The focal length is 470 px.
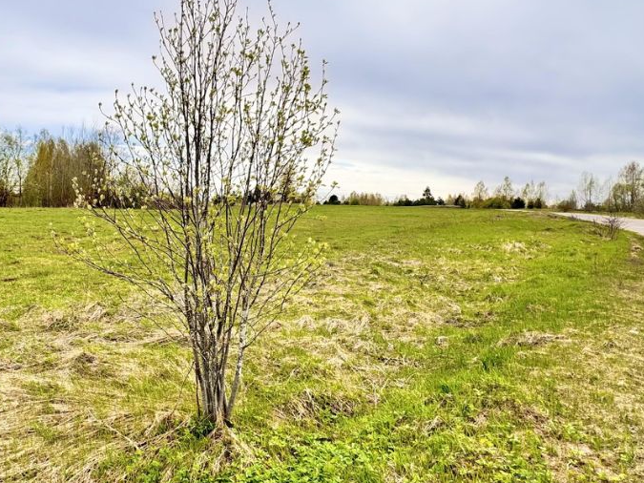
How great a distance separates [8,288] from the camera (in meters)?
9.05

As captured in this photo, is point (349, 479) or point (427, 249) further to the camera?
point (427, 249)

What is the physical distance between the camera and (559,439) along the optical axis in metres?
5.03

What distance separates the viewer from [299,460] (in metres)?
4.19

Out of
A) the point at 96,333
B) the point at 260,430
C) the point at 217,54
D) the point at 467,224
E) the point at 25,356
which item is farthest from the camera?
the point at 467,224

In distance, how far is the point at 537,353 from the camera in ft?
24.4

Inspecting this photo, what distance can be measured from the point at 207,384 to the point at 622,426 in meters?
3.95

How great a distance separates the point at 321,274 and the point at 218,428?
8.82 m

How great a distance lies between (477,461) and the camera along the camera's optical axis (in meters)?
4.49

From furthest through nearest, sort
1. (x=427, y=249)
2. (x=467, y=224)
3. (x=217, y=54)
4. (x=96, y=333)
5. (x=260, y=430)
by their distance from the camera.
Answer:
1. (x=467, y=224)
2. (x=427, y=249)
3. (x=96, y=333)
4. (x=260, y=430)
5. (x=217, y=54)

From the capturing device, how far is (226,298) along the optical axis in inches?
168

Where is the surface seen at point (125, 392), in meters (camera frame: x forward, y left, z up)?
(5.10, 2.27, -1.69)

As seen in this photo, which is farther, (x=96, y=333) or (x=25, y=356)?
(x=96, y=333)

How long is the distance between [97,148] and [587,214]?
59.3m

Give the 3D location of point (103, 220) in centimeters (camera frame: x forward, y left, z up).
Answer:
(441, 227, 22)

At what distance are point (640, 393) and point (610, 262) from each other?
39.2 feet

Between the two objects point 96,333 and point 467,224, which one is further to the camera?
point 467,224

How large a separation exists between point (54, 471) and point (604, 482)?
425cm

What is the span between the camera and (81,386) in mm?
5073

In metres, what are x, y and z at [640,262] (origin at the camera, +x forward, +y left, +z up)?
(17.60, -9.55, -0.43)

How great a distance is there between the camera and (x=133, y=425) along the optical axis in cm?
432

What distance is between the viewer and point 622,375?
676 cm

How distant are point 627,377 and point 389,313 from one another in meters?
3.85
